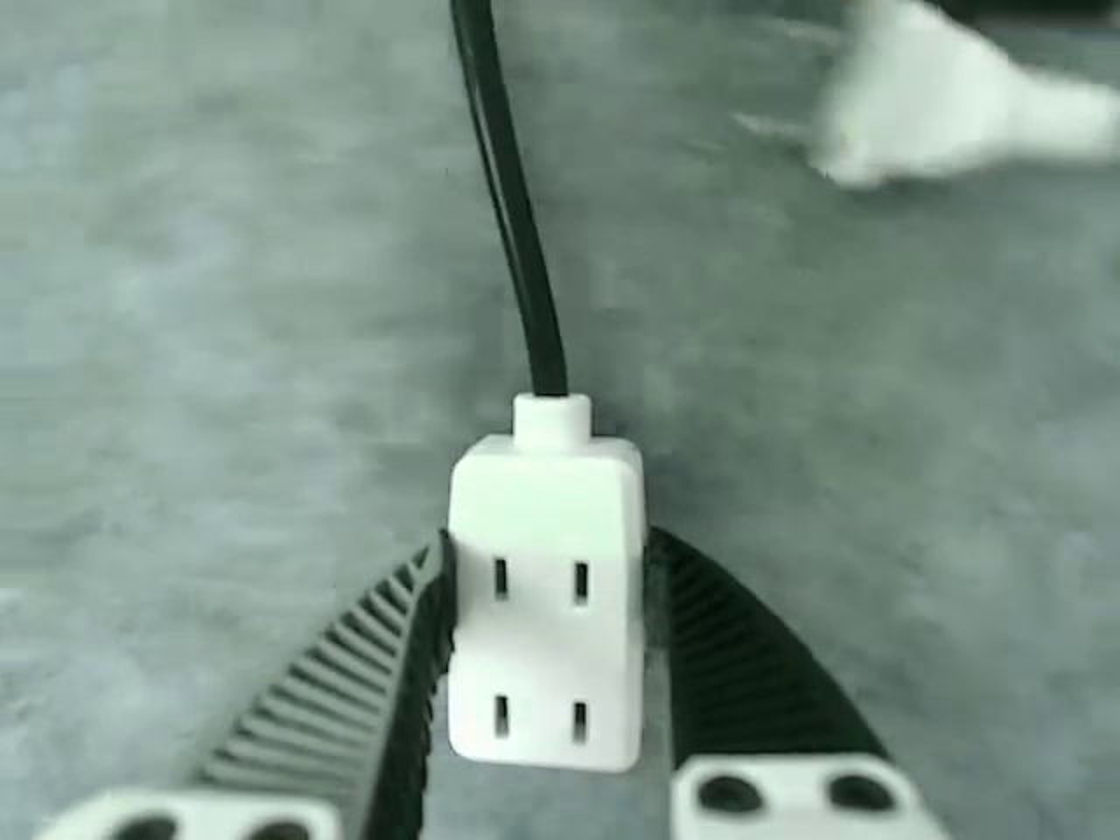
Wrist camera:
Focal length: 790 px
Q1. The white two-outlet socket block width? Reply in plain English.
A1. Close to 27 millimeters.

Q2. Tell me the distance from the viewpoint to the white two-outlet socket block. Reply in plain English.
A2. Close to 114 millimeters.

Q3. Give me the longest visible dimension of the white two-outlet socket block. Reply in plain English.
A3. It's 55 millimeters long.

